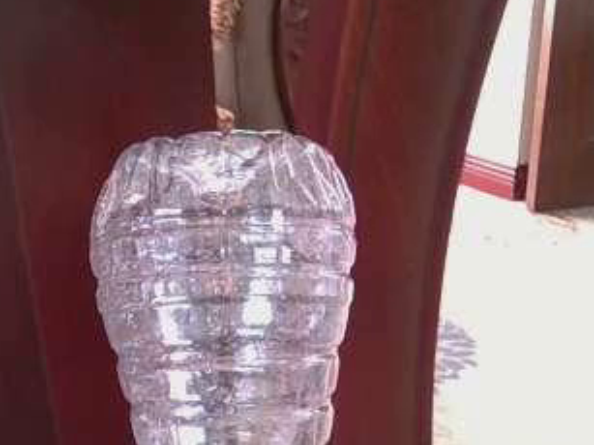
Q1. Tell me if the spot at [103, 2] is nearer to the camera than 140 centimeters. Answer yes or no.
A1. Yes.

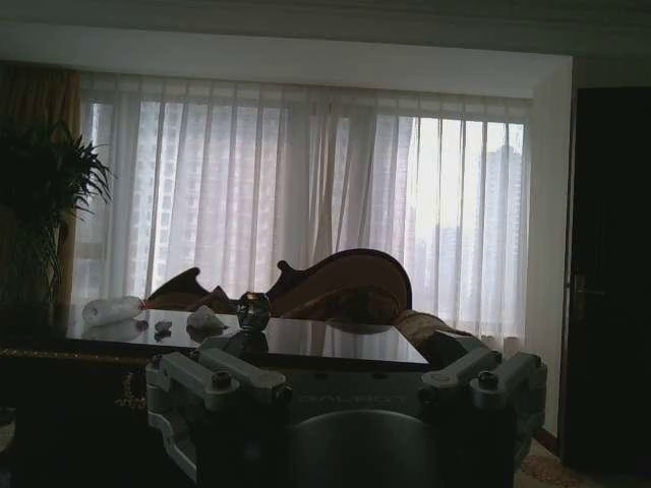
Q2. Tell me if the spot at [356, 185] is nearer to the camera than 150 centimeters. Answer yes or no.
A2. No.

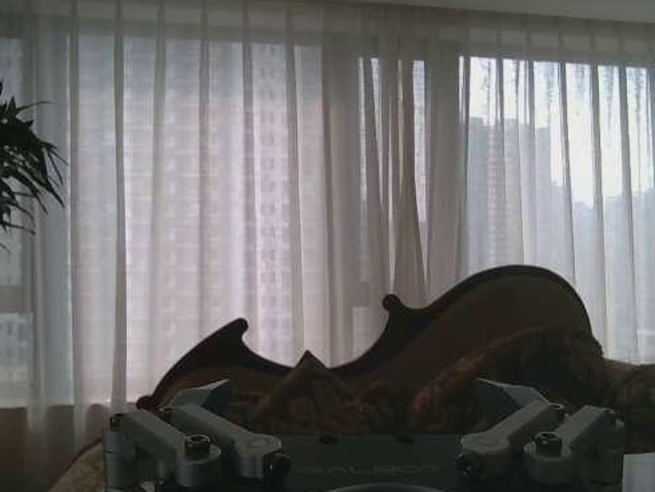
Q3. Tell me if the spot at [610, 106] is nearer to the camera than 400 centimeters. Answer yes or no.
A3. Yes.

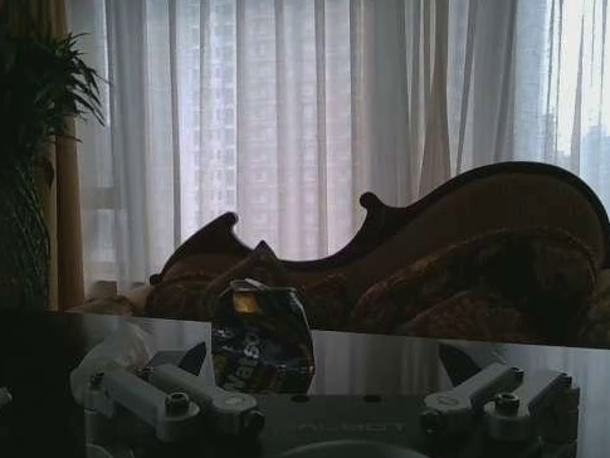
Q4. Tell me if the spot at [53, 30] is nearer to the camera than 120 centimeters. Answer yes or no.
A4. No.

